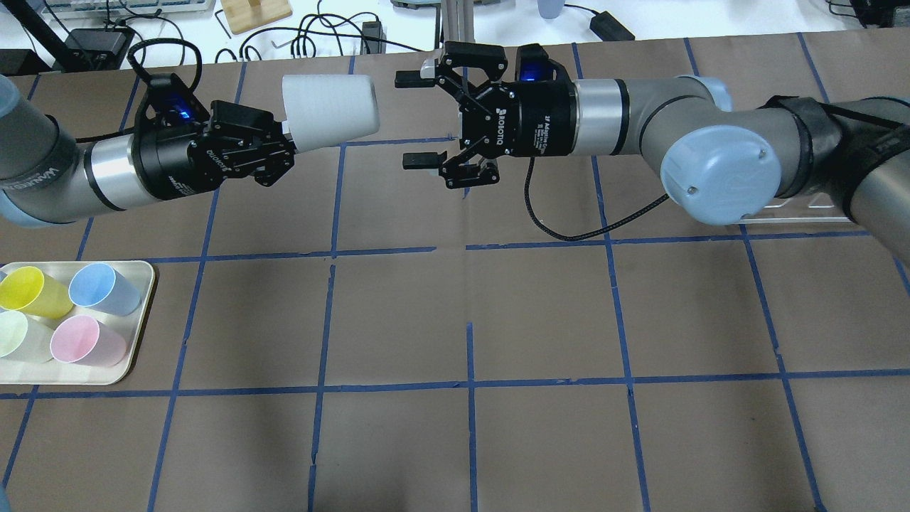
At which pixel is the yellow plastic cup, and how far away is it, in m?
(25, 289), 0.841 m
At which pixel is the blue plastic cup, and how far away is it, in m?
(97, 285), 0.849 m
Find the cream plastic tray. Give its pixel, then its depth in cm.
(141, 274), 89.6 cm
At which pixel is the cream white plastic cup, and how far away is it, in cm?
(26, 337), 78.4 cm
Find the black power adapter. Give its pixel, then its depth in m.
(608, 28), 1.153 m
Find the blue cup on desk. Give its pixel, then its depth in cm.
(549, 9), 118.7 cm
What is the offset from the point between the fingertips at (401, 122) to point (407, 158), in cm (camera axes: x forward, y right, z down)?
3.1, 0.3, 3.0
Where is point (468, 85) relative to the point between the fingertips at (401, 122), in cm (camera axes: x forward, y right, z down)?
-1.3, 6.8, -3.3
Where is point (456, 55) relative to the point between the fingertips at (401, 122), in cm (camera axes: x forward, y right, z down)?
-5.9, 5.6, -4.5
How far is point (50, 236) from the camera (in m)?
0.945
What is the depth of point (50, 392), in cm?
80.9
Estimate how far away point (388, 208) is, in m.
0.925
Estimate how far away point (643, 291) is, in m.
0.833
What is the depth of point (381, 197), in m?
0.941
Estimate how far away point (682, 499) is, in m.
0.705
